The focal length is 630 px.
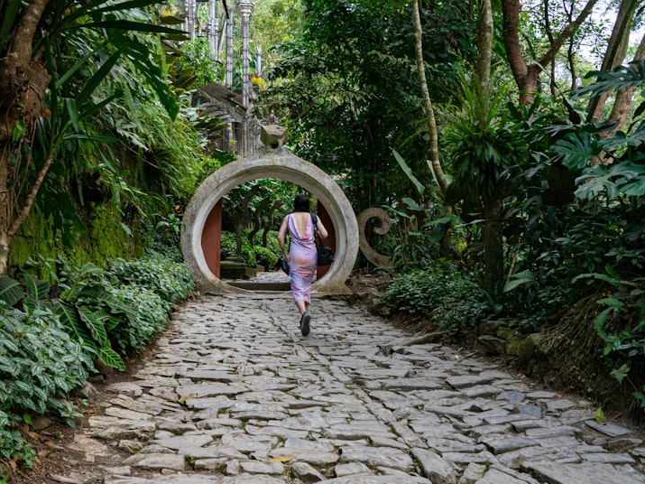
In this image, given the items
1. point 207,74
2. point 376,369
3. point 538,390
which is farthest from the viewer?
point 207,74

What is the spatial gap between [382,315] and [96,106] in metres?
6.06

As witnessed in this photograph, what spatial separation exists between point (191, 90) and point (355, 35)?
3.35m

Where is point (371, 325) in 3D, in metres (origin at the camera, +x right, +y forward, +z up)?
(0.61, 7.93, -1.05)

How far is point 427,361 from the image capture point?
5.62 metres

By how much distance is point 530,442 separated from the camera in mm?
3541

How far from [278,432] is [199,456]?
0.57 metres

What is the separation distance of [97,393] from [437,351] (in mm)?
3265

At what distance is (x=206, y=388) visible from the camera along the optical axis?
444 centimetres

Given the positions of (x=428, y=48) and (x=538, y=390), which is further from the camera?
(x=428, y=48)

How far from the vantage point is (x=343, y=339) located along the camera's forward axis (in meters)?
6.82

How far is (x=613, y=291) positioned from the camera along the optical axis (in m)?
4.41

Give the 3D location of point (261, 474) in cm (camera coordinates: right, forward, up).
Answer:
(-29, 293, -109)

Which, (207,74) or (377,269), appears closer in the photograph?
(377,269)

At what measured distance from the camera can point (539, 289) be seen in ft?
17.9

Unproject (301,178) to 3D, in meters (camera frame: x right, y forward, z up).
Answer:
(-0.38, 11.44, 1.16)

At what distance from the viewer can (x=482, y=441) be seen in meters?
3.59

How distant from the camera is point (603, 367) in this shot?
4.15 metres

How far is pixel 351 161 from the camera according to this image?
40.7ft

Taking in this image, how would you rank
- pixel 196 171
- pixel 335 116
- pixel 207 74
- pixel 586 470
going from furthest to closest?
pixel 207 74 → pixel 335 116 → pixel 196 171 → pixel 586 470

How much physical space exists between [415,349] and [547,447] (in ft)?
8.94

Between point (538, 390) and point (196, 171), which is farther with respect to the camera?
point (196, 171)

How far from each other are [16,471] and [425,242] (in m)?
8.01
